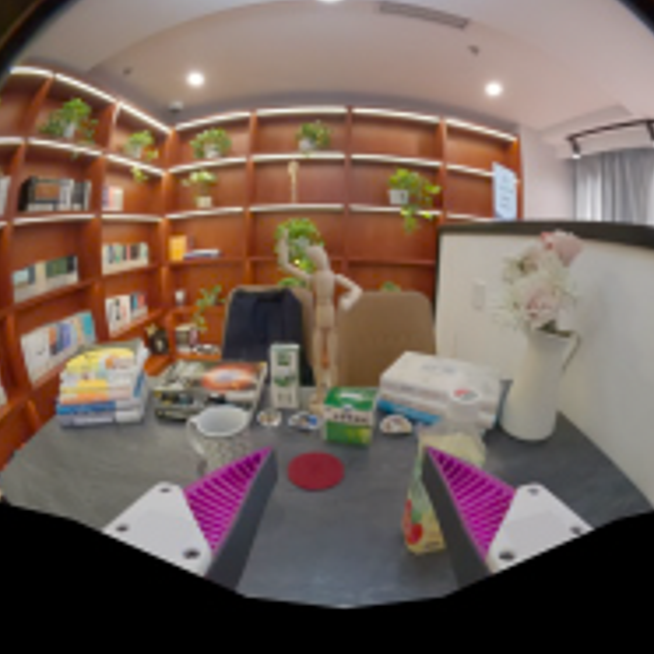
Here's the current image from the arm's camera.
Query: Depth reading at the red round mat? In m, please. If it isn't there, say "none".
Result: 0.43 m from the camera.
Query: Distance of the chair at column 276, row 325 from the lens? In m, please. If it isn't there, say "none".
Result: It's 1.21 m away.
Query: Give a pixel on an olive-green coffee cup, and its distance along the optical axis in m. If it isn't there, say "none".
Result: none
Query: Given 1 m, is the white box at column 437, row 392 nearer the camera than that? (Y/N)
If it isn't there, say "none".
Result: Y
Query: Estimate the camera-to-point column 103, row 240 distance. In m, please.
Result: About 1.75 m from the camera.
